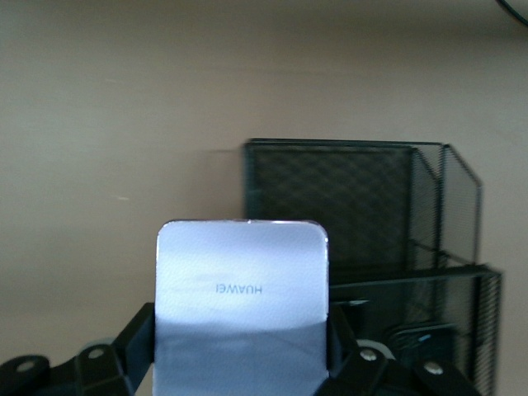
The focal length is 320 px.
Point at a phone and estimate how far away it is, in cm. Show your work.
Location: (241, 309)
Edge pixels: (155, 308), (327, 308)
Size in pixels = 327 − 155 = 172 px
Physical size ≈ 7.8 cm
Distance = focal length × physical size ÷ size in pixels = 320 × 7.8 ÷ 172 = 14.5 cm
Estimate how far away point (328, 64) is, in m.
0.416
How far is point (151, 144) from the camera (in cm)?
38.7
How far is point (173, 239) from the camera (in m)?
0.149
